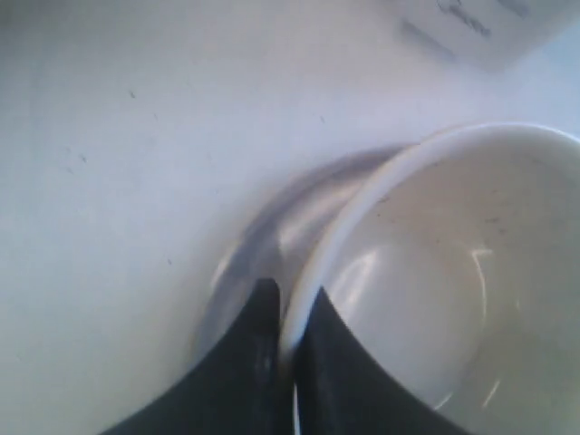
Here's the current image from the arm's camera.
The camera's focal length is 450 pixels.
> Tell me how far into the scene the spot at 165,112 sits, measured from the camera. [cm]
25.8 cm
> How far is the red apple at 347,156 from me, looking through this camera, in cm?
This photo doesn't show any red apple.
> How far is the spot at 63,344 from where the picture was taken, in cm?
21.1 cm
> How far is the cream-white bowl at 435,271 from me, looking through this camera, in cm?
16.4 cm
